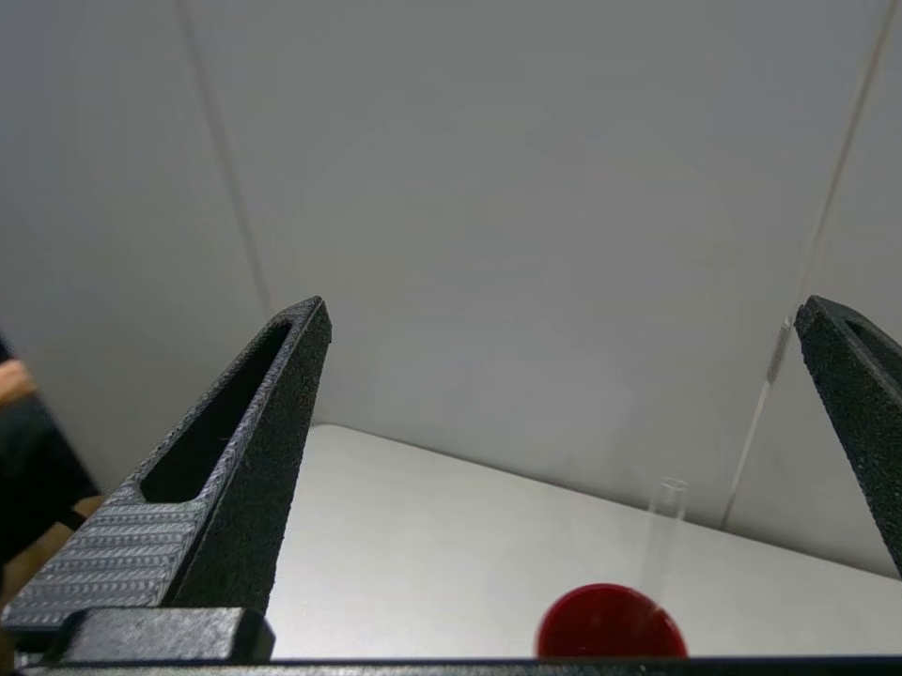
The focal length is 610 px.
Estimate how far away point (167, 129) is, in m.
0.466
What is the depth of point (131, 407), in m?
0.726
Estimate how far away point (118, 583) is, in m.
0.064
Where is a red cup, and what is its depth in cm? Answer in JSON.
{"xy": [602, 622], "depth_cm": 36.7}
